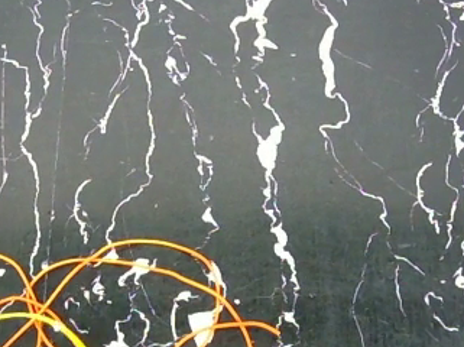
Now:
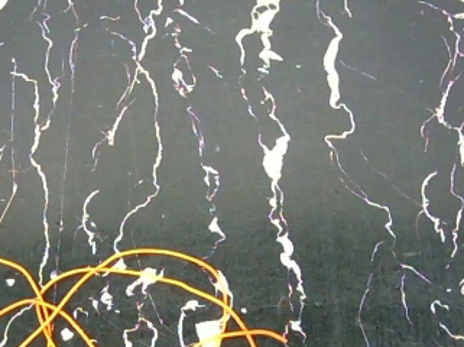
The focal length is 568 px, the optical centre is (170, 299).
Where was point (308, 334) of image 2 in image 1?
[302, 326]
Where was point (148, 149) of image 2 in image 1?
[140, 138]
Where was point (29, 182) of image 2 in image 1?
[20, 171]
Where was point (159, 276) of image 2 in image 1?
[152, 267]
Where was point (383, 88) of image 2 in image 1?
[379, 78]
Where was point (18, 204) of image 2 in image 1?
[8, 193]
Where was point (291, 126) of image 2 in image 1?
[285, 115]
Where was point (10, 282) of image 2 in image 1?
[1, 272]
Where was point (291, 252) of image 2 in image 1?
[285, 243]
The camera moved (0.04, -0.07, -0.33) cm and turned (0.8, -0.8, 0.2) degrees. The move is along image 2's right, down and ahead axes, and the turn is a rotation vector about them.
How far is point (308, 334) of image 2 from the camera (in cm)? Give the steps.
Same point in image 1: (302, 326)
Lens distortion: small
With the camera's turn undone = (302, 326) rotated by (-0.8, 0.8, -0.2) degrees = (311, 334)
Shift in x = 311 - 308 = 3 px, too small to triangulate
Estimated depth ≈ 29.5 cm
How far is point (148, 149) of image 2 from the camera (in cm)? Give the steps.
Same point in image 1: (140, 138)
Lens distortion: small
With the camera's turn undone = (140, 138) rotated by (-0.8, 0.8, -0.2) degrees = (148, 147)
Shift in y = 147 - 149 = -2 px, too small to triangulate
Estimated depth ≈ 34.0 cm
